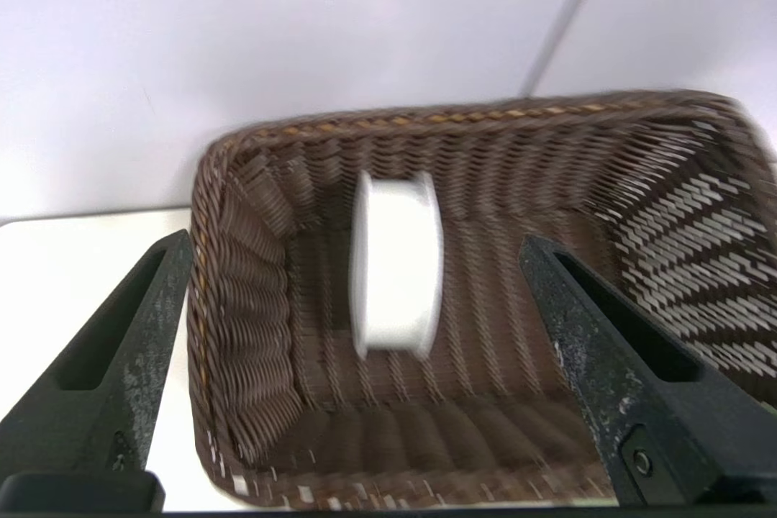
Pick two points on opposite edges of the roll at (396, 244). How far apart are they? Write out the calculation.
Physical span ≈ 9.3 cm
Opposite edges: (392, 350), (400, 180)
Span in pixels = √((400 - 392)² + (350 - 180)²) = 170 px
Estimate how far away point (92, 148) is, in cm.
29.4
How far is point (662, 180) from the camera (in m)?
0.277
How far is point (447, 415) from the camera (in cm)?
28.2
